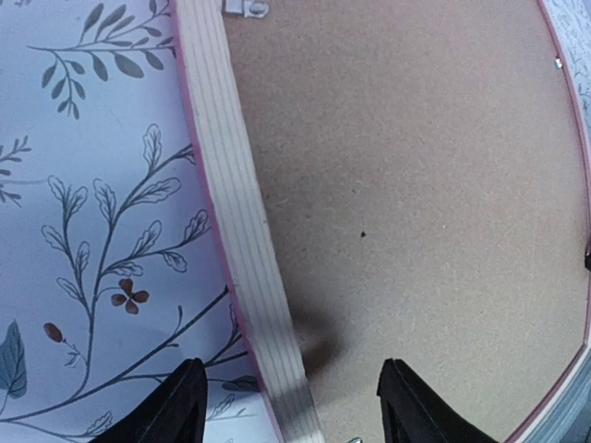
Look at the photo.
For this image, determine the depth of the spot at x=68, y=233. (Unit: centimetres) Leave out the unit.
8.5
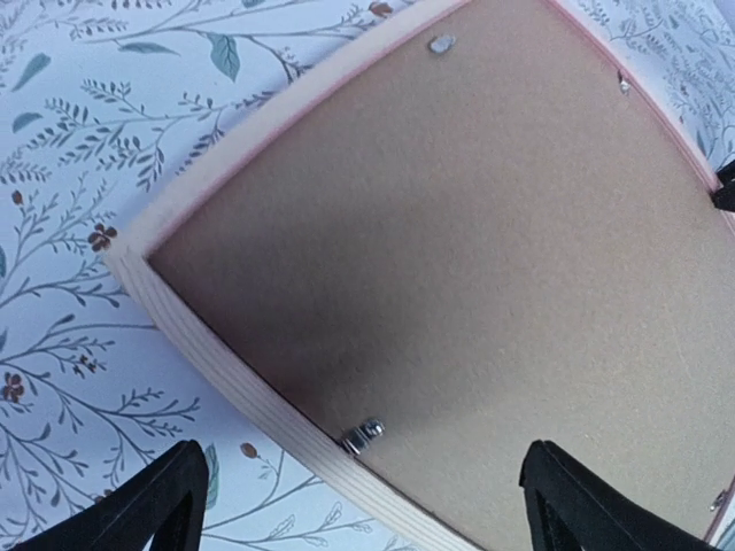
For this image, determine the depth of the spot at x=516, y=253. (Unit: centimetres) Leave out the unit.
18.6
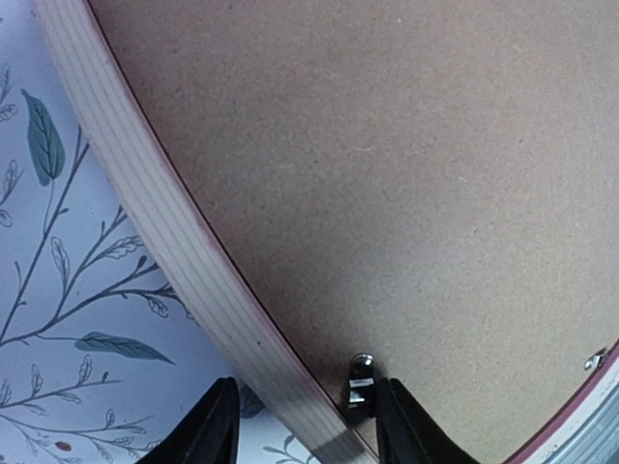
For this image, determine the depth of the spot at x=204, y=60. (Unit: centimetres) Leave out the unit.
7.8
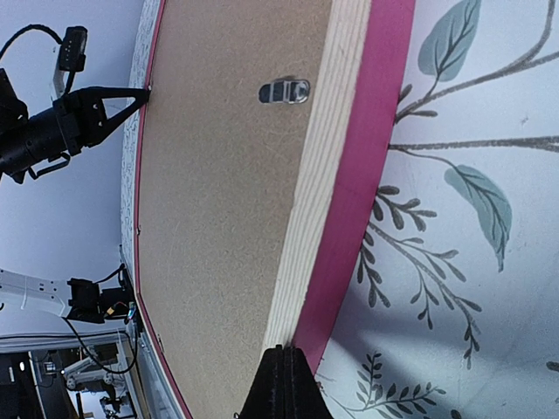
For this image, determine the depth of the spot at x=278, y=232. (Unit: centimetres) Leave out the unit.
12.1
